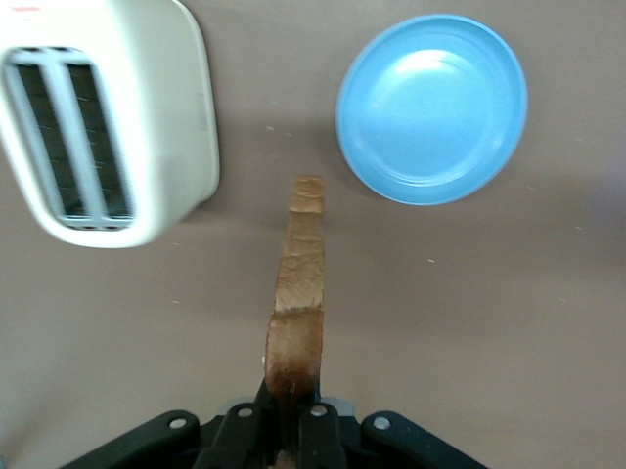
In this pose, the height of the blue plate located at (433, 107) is 2 centimetres.
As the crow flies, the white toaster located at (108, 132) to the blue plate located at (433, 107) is 33 centimetres.
